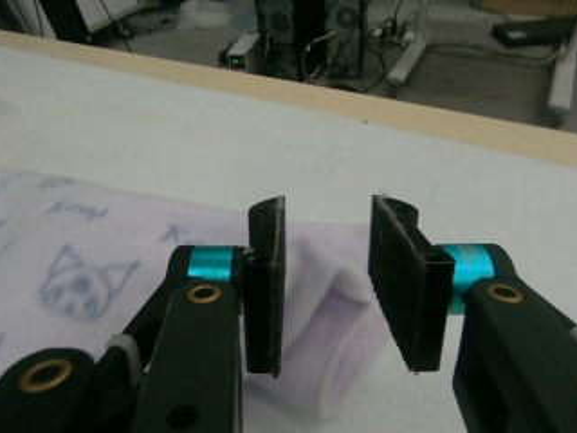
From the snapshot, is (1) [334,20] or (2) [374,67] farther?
(2) [374,67]

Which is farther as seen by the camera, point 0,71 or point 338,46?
point 338,46

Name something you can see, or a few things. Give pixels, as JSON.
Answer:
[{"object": "cuff", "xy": [330, 316]}]

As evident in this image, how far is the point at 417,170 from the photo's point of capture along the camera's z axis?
277 millimetres

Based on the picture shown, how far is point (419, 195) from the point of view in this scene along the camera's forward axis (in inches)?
10.19

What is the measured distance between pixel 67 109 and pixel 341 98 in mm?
269

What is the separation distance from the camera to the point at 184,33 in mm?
2073

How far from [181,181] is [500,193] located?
0.723 feet

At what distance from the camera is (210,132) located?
33.0 centimetres

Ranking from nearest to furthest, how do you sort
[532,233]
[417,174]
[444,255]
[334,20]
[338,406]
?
[444,255]
[338,406]
[532,233]
[417,174]
[334,20]

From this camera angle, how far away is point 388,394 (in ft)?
0.571

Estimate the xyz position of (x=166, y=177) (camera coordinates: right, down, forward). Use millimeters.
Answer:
(-91, -29, 292)

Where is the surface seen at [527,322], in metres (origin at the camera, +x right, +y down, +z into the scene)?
(0.038, 0.017, 0.061)

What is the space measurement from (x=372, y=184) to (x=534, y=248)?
0.103 metres

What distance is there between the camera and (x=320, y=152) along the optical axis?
0.984 ft

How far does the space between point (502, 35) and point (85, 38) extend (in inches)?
69.24

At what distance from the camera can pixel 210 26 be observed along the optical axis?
211.8 centimetres

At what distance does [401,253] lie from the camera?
0.274 ft
